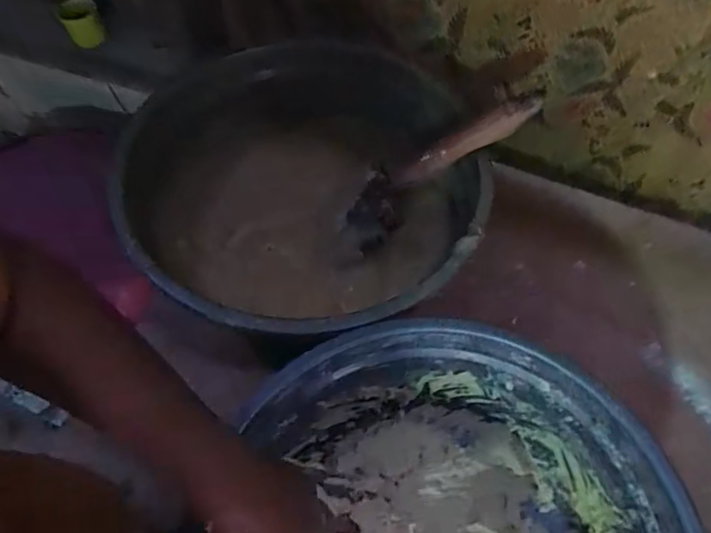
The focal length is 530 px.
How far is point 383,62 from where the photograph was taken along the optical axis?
0.733 m

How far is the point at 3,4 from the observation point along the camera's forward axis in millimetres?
1261

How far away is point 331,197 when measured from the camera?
27.77 inches

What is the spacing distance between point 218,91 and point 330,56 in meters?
0.160

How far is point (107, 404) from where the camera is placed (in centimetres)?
39.3

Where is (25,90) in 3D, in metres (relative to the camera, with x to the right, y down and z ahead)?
(-0.857, -0.459, 1.468)

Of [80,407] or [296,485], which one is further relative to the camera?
[296,485]

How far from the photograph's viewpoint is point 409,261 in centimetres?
63.4

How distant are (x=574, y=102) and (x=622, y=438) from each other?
483 millimetres

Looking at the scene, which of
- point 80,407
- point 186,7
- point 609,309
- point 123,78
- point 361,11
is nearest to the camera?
point 80,407

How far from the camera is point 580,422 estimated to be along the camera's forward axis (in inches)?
19.41

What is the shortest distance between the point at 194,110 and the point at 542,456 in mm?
636

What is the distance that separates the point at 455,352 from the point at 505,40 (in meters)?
0.454

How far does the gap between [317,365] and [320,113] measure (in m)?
0.442

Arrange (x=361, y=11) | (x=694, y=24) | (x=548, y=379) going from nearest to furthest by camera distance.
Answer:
1. (x=548, y=379)
2. (x=694, y=24)
3. (x=361, y=11)

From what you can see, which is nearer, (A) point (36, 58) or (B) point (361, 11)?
(B) point (361, 11)

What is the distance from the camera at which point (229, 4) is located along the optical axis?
4.369ft

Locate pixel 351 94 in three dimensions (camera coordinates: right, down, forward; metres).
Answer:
(-0.005, -0.248, 0.771)

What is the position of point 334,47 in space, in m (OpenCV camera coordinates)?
(-0.026, -0.294, 0.722)

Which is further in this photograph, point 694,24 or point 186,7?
point 186,7

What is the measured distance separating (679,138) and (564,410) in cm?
45.3

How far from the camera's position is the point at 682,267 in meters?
0.702

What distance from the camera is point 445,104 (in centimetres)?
72.4
